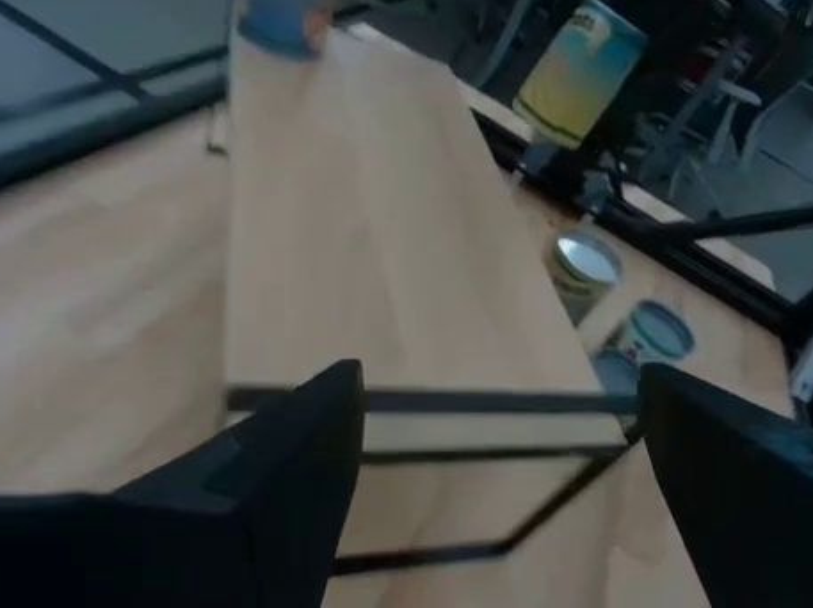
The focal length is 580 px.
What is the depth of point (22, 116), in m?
1.615
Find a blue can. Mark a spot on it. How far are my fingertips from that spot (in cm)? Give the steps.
Where the fingertips would meet: pixel (512, 394), depth ≈ 11.0 cm
Blue can: pixel (287, 20), depth ≈ 40.8 cm
Ahead = object depth − fingertip depth = 40.8 − 11.0 = 29.8 cm
Right of the fingertips ≈ -13.2 cm
Down from the fingertips ≈ -21.4 cm
Straight-line distance = √(ahead² + right² + down²) = √(29.8² + (-13.2)² + (-21.4)²) = 39.0 cm
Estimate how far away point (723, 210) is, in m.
2.870
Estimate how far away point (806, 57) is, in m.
2.930
